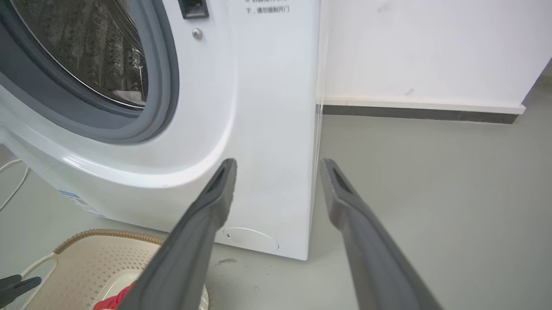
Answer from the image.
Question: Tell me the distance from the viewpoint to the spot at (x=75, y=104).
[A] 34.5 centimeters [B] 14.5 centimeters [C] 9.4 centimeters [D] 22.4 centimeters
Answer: [A] 34.5 centimeters

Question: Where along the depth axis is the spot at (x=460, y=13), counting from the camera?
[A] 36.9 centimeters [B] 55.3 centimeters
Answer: [B] 55.3 centimeters

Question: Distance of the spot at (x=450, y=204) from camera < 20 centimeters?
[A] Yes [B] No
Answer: [B] No

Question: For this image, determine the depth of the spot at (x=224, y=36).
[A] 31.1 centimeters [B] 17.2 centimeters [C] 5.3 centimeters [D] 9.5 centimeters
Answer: [B] 17.2 centimeters

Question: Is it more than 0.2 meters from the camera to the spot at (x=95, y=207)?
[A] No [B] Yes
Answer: [B] Yes

